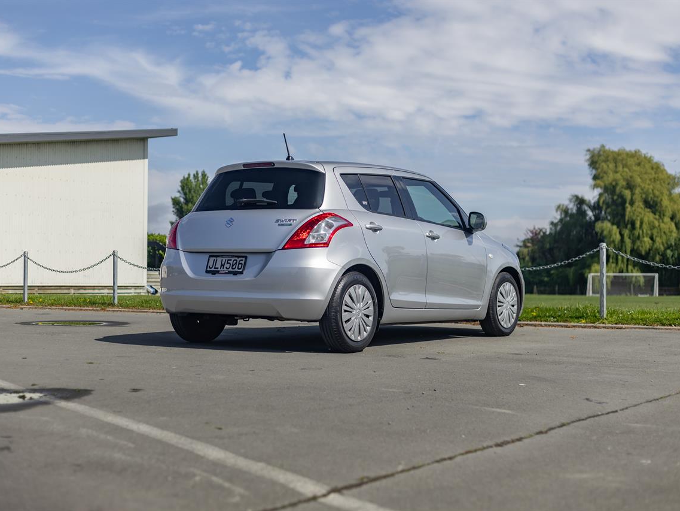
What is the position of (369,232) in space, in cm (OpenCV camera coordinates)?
(29, -23, 872)

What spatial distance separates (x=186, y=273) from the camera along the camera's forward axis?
867 cm

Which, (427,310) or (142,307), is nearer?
(427,310)

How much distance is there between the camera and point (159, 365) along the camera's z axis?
7.01 meters

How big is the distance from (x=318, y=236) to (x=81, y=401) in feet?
11.3

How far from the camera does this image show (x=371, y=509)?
10.6 feet

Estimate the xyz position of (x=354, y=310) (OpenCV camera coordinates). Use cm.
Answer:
(14, 52, 847)

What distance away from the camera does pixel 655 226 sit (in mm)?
57597

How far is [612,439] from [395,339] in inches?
219

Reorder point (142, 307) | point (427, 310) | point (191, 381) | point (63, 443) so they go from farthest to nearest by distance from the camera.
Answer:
point (142, 307), point (427, 310), point (191, 381), point (63, 443)

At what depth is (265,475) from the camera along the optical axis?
363 cm

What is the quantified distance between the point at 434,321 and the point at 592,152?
178ft

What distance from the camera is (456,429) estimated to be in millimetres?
4719

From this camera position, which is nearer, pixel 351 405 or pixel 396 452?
pixel 396 452

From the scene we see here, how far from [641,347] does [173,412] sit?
6024 mm

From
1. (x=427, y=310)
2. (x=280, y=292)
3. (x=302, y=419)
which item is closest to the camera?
(x=302, y=419)

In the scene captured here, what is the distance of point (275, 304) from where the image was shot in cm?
809

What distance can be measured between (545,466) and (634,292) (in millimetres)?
55726

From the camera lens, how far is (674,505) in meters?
3.44

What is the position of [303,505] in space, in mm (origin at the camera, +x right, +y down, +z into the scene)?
(-132, 902, 3241)

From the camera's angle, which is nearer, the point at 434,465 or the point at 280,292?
the point at 434,465

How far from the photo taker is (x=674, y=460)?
4184 mm

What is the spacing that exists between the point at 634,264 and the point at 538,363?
179ft
